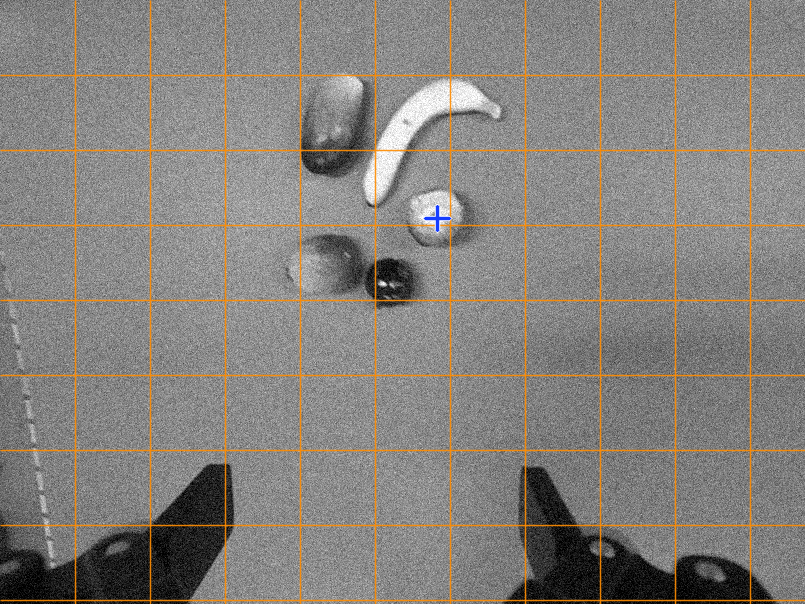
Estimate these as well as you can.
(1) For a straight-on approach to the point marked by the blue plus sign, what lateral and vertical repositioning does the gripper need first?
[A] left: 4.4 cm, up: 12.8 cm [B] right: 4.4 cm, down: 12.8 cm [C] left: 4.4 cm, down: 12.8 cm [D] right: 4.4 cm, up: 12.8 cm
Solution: D
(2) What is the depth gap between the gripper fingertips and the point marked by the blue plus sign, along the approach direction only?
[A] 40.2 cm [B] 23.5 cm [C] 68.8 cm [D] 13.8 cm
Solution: A
